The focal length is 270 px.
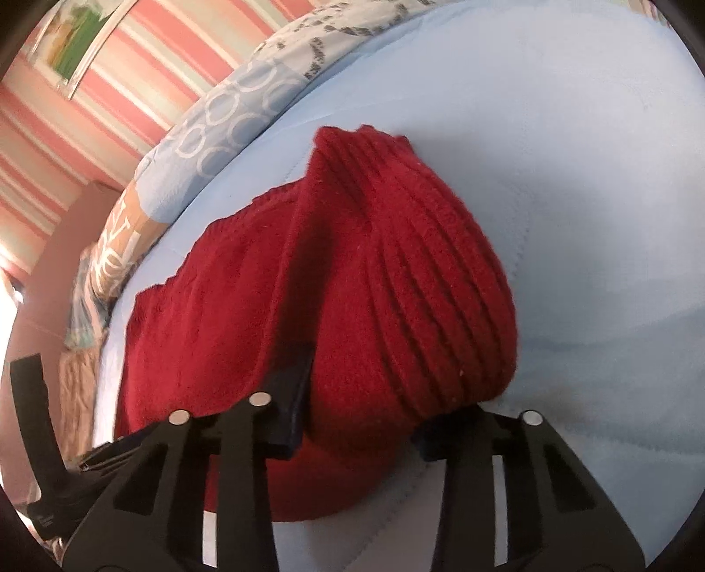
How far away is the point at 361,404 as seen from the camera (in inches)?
3.00

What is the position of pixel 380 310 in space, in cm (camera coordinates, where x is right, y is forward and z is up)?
(0.9, 8.4, -0.9)

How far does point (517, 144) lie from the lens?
0.455 ft

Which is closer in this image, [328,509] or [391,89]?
[328,509]

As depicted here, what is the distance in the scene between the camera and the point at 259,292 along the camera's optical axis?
6.12 inches

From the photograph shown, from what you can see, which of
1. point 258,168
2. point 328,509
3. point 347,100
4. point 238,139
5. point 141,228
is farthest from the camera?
point 141,228

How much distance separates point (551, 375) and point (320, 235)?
123mm

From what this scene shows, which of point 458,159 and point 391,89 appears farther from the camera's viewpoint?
point 391,89

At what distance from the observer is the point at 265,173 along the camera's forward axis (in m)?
0.331

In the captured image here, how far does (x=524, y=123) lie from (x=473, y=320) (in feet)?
0.552

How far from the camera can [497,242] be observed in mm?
123

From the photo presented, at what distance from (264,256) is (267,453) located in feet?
0.415

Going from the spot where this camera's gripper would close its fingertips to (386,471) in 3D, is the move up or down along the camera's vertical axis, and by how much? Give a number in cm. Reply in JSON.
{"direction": "down", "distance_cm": 5.0}

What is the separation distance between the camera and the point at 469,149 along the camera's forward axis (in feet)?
0.522

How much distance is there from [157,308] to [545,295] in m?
0.349

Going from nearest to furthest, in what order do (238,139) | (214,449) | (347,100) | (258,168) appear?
(214,449) → (347,100) → (258,168) → (238,139)

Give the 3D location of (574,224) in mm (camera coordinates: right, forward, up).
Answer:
(111, 100, 29)

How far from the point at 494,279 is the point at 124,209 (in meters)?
0.875

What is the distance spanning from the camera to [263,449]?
0.063 m

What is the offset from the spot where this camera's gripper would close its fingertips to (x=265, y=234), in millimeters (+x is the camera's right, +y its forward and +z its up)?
(-60, 47, 68)

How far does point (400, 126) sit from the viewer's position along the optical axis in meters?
0.214

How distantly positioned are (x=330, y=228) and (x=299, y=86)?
462 millimetres

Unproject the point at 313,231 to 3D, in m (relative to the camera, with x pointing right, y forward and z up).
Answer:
(-0.020, 0.132, 0.025)

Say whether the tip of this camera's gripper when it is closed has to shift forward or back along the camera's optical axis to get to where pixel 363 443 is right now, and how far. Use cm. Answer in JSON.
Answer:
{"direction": "back", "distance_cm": 5.0}

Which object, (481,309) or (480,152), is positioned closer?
(481,309)

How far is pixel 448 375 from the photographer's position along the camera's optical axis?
68 millimetres

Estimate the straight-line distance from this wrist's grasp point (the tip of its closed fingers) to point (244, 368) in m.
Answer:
0.066
